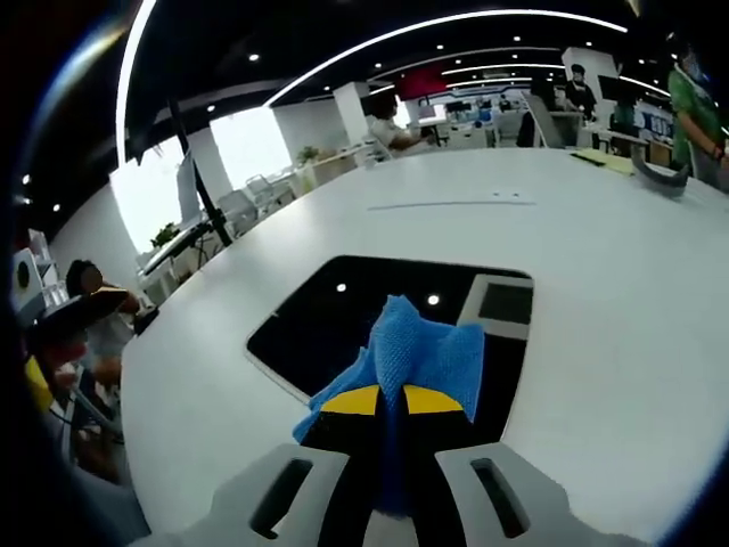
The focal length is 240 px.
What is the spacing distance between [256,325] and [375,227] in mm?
219

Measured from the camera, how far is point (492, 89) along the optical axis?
4.229 meters

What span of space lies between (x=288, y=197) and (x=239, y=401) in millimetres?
4128

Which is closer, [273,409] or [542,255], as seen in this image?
[273,409]

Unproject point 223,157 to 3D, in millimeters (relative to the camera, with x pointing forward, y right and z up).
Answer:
(3489, -2977, 2348)

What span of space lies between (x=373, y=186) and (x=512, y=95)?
21.666ft

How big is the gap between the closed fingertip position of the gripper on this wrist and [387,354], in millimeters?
20

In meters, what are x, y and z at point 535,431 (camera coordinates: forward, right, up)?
(0.086, 0.082, -0.079)

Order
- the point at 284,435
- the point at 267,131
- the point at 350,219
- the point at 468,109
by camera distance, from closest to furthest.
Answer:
the point at 284,435 → the point at 350,219 → the point at 267,131 → the point at 468,109

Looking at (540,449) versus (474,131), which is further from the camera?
(474,131)

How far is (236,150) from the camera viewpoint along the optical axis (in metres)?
3.654

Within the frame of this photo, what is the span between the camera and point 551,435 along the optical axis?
79 millimetres

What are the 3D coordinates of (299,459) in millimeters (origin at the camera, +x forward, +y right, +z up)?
(52, -23, -52)

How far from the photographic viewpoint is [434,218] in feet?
1.075

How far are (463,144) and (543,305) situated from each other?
2555mm

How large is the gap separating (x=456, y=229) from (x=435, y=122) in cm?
277.3

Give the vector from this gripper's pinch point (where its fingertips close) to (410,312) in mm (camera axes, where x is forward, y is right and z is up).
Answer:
(9, 7, 36)

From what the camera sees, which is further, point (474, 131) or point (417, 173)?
point (474, 131)

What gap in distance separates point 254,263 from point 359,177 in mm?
552

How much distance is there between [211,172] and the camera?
336.5cm

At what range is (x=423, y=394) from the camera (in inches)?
3.79

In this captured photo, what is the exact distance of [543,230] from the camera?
0.738 feet

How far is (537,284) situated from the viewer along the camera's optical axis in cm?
16.8

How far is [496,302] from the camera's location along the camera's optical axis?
162mm

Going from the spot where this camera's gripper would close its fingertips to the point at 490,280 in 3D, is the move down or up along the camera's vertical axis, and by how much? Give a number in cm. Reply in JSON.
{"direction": "up", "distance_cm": 5.4}

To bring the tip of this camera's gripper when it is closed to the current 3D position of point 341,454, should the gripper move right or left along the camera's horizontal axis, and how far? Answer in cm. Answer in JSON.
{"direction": "left", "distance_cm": 2.2}

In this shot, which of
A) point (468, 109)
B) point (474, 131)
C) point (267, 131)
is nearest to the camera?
point (474, 131)
